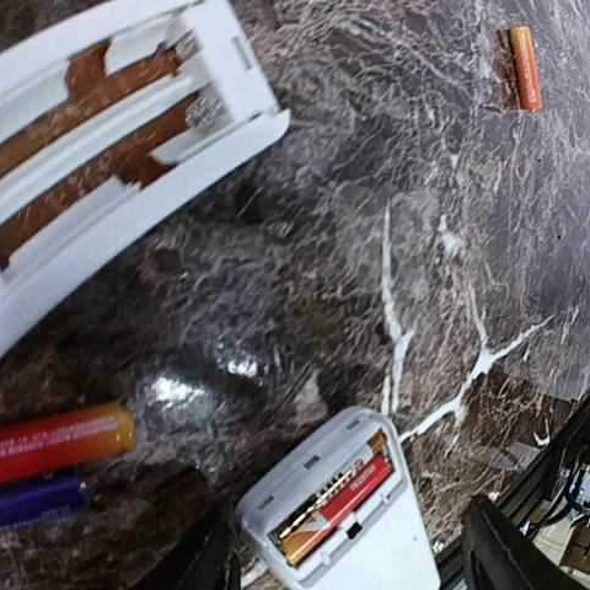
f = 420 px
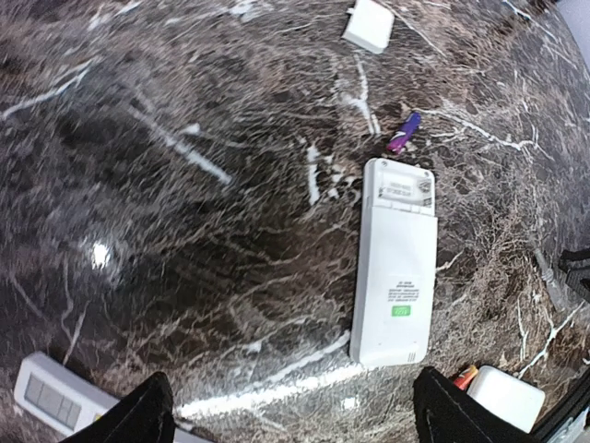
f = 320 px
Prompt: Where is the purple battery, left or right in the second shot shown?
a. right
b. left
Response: a

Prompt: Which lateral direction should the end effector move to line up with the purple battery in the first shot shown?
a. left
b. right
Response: a

